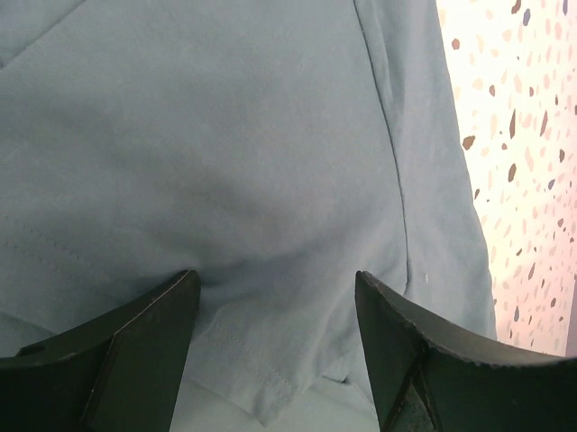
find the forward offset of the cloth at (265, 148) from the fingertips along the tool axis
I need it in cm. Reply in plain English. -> About 5.2 centimetres, forward only.
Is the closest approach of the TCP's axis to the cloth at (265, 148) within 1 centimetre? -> No
